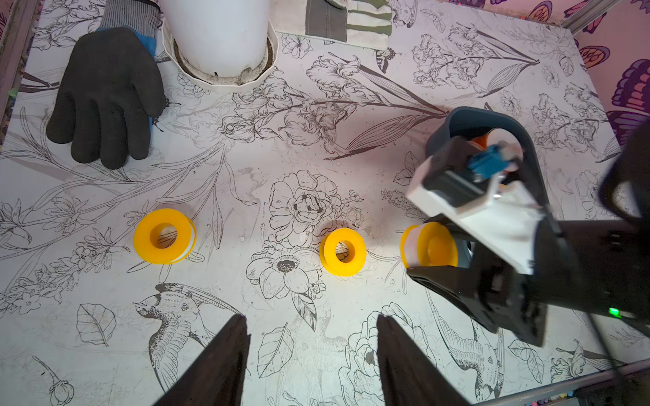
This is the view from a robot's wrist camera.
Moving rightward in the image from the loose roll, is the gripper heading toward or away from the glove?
away from
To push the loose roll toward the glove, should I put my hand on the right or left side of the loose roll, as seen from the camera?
right
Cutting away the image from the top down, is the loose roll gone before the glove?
no
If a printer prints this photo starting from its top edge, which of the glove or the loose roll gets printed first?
the glove
